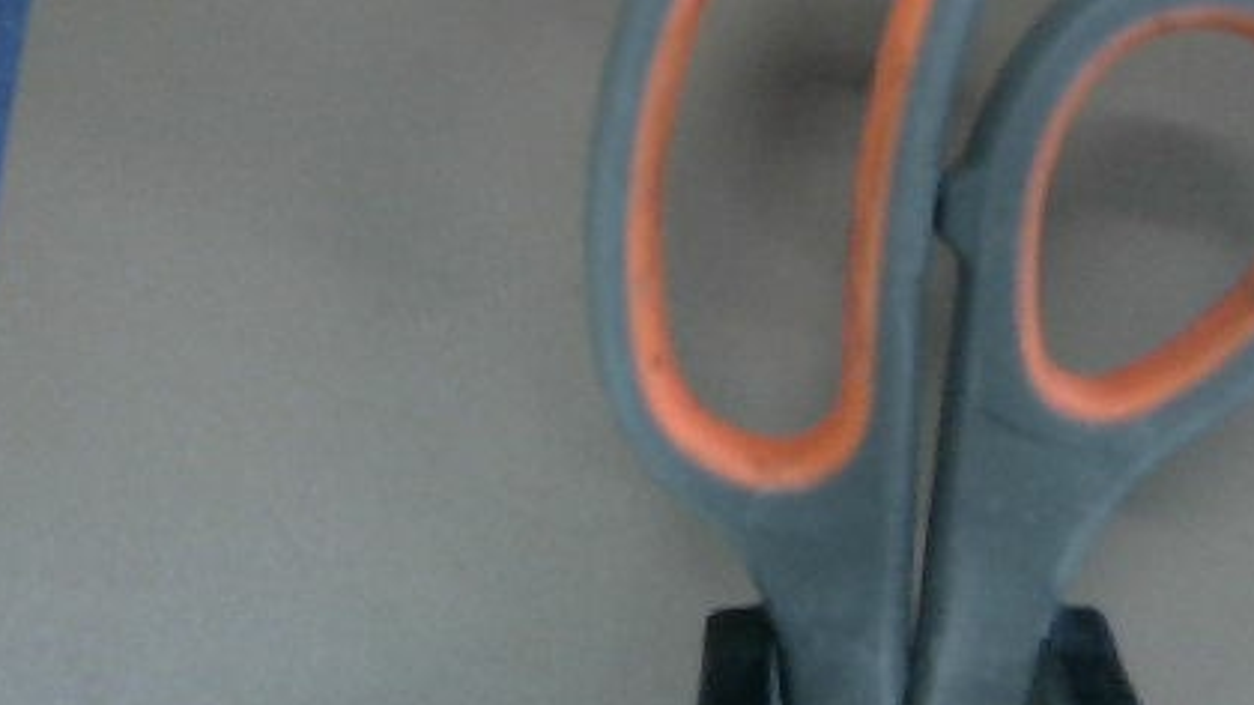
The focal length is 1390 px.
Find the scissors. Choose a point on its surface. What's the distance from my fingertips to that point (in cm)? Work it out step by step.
Where the fingertips would meet: at (902, 692), depth: about 16.0 cm
Scissors: at (903, 694), depth: about 15.5 cm
Forward = object depth - fingertip depth = 15.5 - 16.0 = -0.5 cm
Right of the fingertips: about 0.0 cm
Down from the fingertips: about -0.2 cm
Distance = sqrt(forward^2 + right^2 + down^2) = sqrt((-0.5)^2 + 0.0^2 + (-0.2)^2) = 0.5 cm
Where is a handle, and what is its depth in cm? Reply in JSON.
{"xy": [1043, 440], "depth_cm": 15.5}
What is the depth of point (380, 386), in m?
0.169
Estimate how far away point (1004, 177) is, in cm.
15.5
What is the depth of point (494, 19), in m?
0.162
